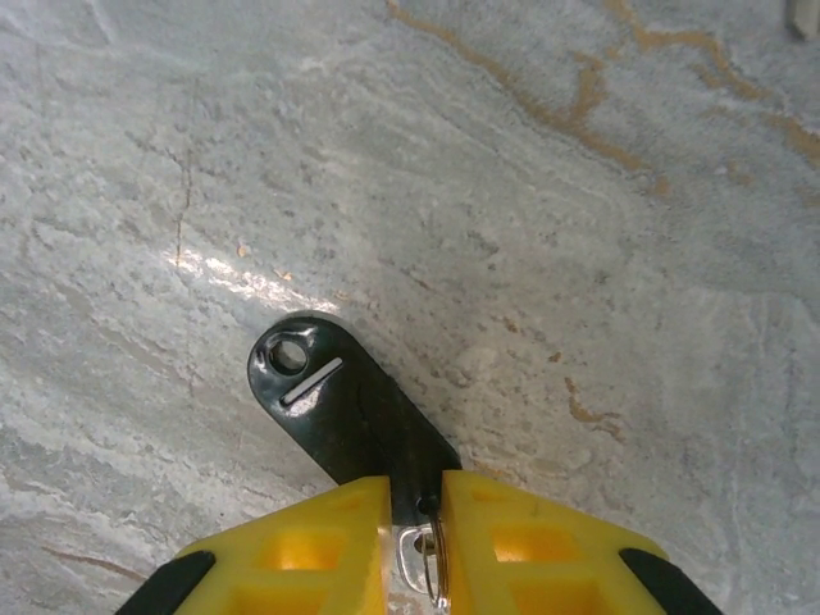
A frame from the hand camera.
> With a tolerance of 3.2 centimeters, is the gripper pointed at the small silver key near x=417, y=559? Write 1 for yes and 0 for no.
1
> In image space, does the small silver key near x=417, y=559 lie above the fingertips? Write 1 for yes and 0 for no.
0.
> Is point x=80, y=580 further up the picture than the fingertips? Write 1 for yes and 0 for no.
0.
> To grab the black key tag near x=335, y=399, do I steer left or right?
The black key tag near x=335, y=399? left.
